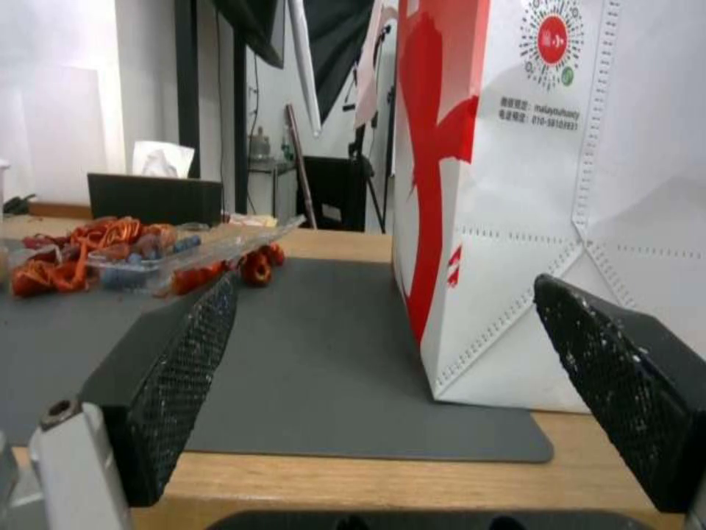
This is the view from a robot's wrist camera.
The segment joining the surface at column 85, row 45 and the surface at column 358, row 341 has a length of 0.811 metres.
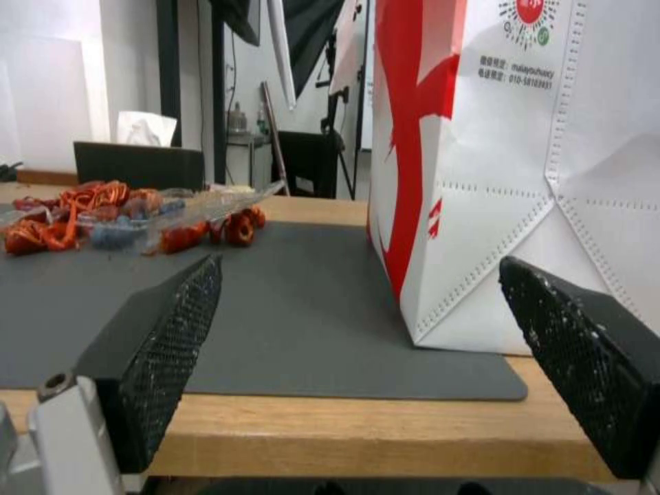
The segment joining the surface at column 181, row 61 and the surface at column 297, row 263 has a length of 0.872 metres.
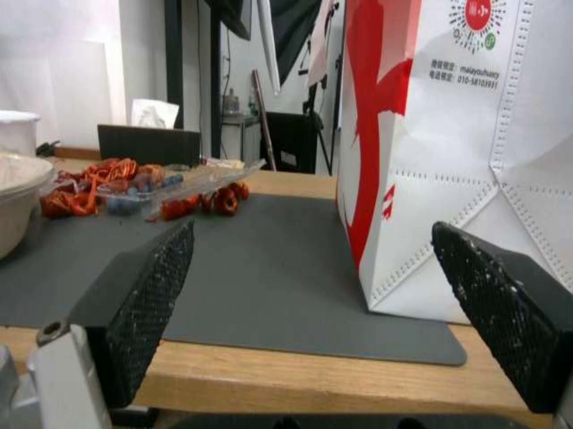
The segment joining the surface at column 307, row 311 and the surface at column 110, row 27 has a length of 0.840 metres.
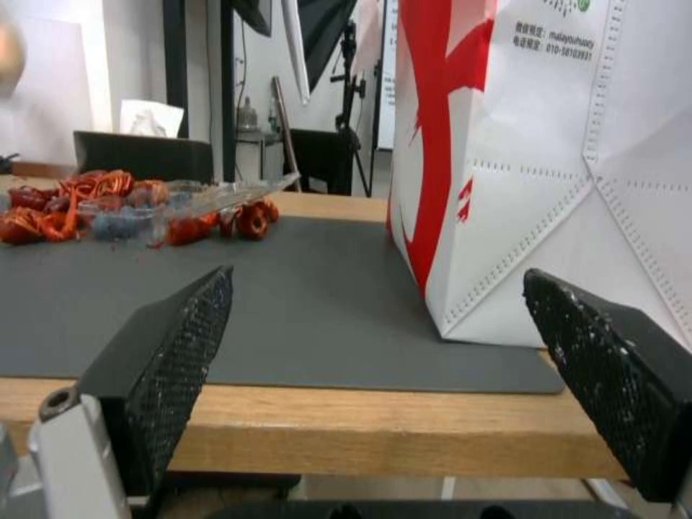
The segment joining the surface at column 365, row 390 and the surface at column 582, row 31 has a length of 0.220 metres.
